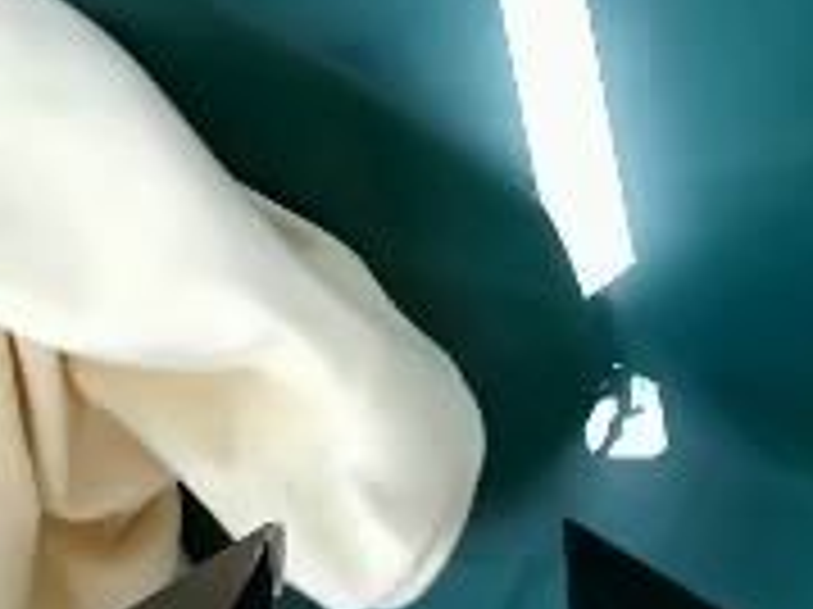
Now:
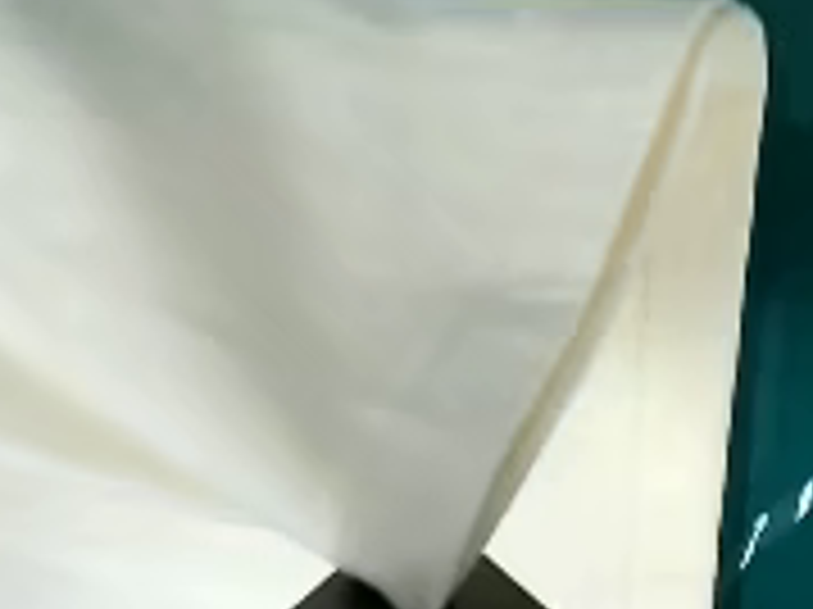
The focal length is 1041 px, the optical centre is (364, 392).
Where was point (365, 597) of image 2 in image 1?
on the gripper
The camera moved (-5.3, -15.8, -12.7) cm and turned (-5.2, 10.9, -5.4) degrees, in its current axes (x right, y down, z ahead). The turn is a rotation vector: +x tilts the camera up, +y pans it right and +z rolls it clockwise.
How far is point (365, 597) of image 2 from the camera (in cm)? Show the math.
In image 1: it moves with the camera, so can't triangulate
Depth ≈ 13.4 cm
